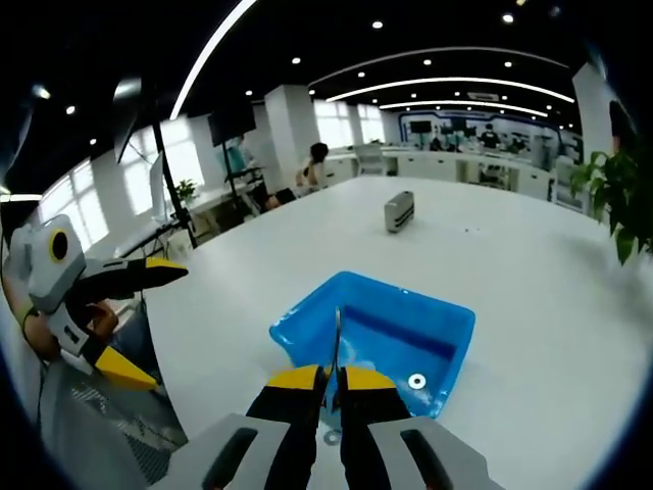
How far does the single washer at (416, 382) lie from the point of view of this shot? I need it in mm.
169 mm
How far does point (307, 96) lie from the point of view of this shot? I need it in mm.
3256 mm
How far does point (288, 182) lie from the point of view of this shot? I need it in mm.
4001 mm
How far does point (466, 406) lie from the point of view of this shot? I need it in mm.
133 mm
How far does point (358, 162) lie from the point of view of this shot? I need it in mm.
2839 mm
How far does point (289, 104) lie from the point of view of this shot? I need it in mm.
3062 mm
